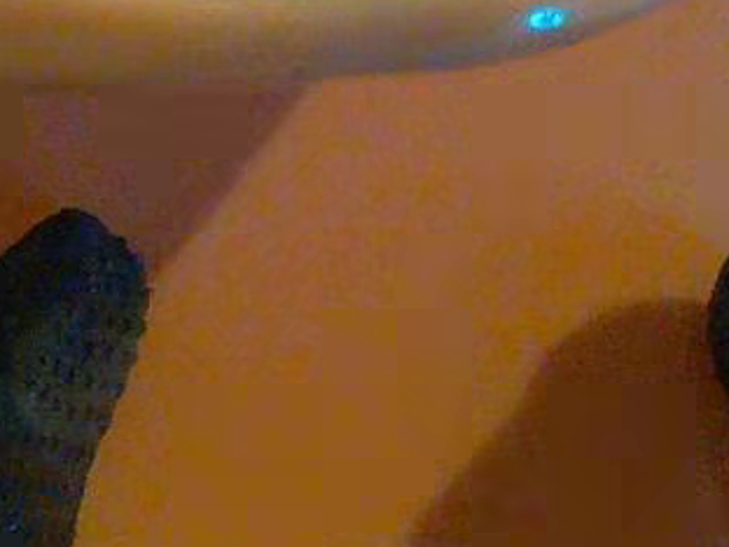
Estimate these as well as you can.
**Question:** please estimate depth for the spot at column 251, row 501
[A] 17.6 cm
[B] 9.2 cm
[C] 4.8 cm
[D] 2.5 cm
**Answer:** [B] 9.2 cm

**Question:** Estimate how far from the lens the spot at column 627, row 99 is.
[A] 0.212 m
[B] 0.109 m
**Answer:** [B] 0.109 m

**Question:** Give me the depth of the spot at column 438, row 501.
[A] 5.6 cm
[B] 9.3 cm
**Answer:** [B] 9.3 cm

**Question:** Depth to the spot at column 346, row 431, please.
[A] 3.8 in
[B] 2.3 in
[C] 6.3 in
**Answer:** [A] 3.8 in

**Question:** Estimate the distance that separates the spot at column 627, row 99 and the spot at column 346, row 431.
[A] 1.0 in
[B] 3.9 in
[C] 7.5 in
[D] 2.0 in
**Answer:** [D] 2.0 in

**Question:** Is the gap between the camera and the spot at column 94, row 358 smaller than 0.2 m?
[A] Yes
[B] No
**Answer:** [A] Yes

